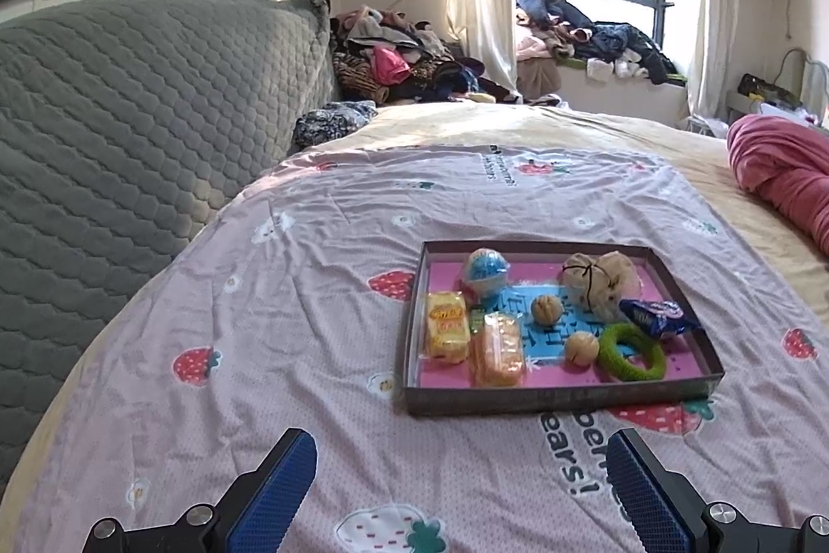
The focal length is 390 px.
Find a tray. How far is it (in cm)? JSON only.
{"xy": [434, 389], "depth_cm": 30.8}
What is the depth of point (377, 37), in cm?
147.6
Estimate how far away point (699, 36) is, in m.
1.835
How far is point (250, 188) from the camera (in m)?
0.666
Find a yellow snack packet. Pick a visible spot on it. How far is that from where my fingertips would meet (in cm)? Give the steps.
Where the fingertips would meet: at (463, 425), depth ≈ 13.1 cm
Yellow snack packet: at (447, 335), depth ≈ 35.8 cm
Ahead = object depth - fingertip depth = 35.8 - 13.1 = 22.7 cm
Right of the fingertips ≈ -1.5 cm
Down from the fingertips ≈ -2.5 cm
Distance = sqrt(ahead^2 + right^2 + down^2) = sqrt(22.7^2 + (-1.5)^2 + (-2.5)^2) = 22.9 cm
